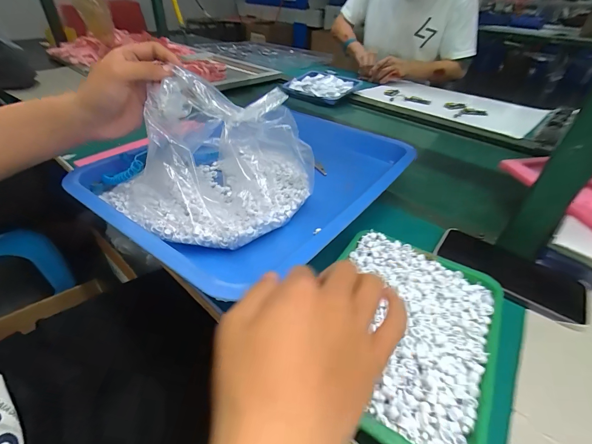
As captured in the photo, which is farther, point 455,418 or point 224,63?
point 224,63

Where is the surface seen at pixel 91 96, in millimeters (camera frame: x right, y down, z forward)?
(-223, -137, 332)

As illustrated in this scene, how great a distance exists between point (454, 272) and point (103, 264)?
1.061 metres

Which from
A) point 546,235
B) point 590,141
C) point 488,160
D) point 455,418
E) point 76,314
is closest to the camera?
point 455,418

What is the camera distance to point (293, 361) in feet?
0.516

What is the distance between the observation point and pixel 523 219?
14.46 inches

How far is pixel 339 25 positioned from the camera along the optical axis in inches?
54.60

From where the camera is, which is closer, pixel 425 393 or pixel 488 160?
pixel 425 393

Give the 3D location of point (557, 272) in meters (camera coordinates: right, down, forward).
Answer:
(0.318, 0.062, 0.369)

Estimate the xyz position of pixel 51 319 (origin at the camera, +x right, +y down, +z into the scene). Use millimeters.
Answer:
(-383, 153, 475)

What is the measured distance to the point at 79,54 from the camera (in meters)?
1.102

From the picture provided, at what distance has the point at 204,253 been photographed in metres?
0.332

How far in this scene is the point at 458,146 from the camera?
30.46 inches

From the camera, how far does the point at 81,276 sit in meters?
1.004

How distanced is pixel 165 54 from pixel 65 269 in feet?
3.102

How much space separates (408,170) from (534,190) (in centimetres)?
25.5

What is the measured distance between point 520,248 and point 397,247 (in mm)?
169

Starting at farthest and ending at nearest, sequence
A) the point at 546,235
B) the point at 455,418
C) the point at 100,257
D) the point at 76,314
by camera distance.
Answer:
the point at 100,257, the point at 76,314, the point at 546,235, the point at 455,418

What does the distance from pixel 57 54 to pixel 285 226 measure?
1325 millimetres

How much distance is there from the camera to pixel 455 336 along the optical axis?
0.274 meters

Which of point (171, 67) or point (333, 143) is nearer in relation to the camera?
point (171, 67)

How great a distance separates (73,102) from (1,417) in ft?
1.117

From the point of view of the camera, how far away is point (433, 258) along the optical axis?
35.4 centimetres
